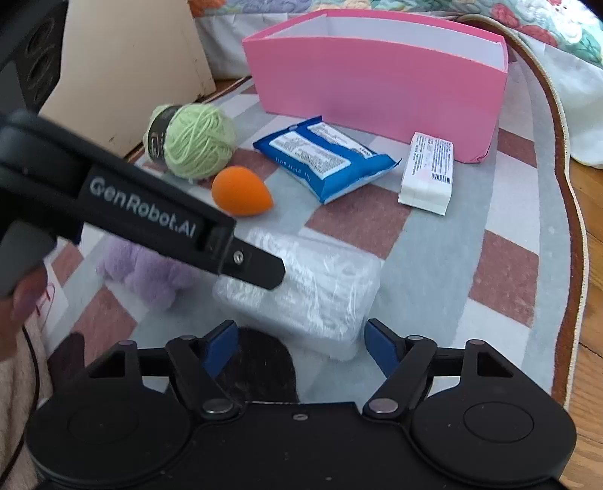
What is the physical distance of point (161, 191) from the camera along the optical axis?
0.060m

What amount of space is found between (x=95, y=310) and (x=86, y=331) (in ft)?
0.071

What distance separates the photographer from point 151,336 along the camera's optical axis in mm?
180

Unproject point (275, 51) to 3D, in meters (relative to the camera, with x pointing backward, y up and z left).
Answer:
(-0.239, 0.224, 0.027)

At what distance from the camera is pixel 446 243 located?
0.191 metres

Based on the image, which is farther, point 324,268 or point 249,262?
point 324,268

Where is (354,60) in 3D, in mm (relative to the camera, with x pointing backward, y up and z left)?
(-208, 186, -49)

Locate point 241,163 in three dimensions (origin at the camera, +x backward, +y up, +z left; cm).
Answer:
(-27.8, 10.2, 6.3)

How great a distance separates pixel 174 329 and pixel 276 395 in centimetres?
8.8

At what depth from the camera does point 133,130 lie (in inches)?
13.68

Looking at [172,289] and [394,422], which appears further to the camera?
[172,289]

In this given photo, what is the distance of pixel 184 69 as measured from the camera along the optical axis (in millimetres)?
368

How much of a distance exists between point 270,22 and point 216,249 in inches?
20.19

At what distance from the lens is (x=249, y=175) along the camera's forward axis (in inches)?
8.49

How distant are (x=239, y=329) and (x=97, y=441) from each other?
0.458ft

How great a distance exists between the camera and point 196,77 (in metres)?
0.395

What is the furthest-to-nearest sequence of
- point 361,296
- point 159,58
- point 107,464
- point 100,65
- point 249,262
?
point 159,58 → point 100,65 → point 361,296 → point 249,262 → point 107,464

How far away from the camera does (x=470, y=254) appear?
182 millimetres

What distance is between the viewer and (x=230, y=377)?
15.9 centimetres

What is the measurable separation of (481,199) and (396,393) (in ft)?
0.729

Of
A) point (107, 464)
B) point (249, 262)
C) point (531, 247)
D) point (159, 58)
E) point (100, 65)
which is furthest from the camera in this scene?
point (159, 58)

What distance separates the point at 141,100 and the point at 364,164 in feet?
1.199
